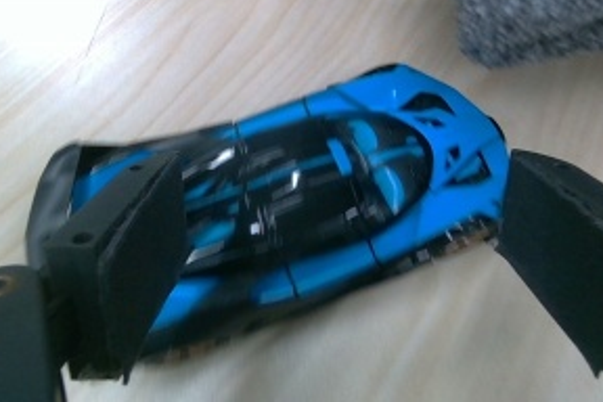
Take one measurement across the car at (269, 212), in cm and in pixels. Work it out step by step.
Real size ≈ 6.0 cm
Edges: (246, 118), (295, 313)
Size in pixels = √((295 − 246)² + (313 − 118)²) = 201 px
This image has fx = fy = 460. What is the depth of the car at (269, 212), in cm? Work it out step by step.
Depth = focal length × real size ÷ size in pixels = 460 × 6.0 ÷ 201 = 13.7 cm
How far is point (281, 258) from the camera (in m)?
0.122
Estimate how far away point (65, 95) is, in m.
0.185
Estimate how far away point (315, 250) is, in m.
0.124
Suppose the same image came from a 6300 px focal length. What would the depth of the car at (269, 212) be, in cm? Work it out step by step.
Depth = focal length × real size ÷ size in pixels = 6300 × 6.0 ÷ 201 = 188.1 cm
